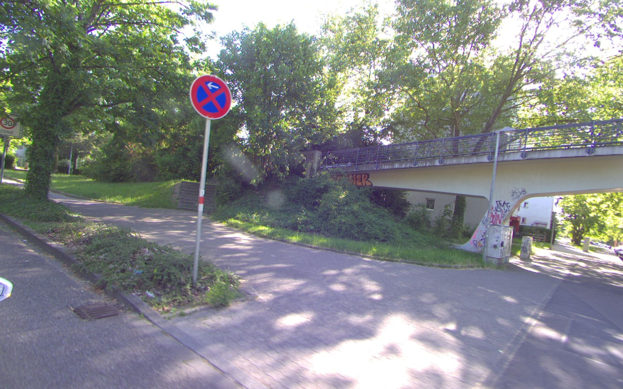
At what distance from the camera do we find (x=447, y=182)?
16387 millimetres

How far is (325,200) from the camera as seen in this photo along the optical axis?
43.7ft

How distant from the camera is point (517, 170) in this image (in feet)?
47.9

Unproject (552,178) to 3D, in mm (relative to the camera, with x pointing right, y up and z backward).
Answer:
(10314, 1045, -13809)

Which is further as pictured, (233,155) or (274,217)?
(233,155)

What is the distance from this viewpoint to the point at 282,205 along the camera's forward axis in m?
16.2

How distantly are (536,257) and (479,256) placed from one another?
784cm

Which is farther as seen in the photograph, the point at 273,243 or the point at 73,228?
the point at 273,243

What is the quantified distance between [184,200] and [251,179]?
168 inches

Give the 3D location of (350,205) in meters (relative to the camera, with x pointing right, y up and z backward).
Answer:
(1.84, -0.11, -15.71)

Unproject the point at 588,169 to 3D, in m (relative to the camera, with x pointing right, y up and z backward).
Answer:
(11.31, 1.35, -13.12)

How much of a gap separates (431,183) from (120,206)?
1536 cm

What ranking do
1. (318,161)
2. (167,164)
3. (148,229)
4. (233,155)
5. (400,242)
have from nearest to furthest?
(148,229), (400,242), (233,155), (318,161), (167,164)

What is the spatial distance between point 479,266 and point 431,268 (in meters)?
2.38

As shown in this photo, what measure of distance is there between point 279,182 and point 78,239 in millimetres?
12096

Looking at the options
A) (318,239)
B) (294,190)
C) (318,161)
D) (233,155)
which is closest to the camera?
(318,239)

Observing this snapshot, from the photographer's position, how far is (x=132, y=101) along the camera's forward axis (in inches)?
506

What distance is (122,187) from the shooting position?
70.8 feet

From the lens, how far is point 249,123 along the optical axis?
15963 mm

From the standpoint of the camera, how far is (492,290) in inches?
292

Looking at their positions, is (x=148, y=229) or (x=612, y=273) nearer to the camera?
(x=148, y=229)

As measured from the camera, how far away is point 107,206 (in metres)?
14.3

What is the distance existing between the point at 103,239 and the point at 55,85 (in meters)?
6.30
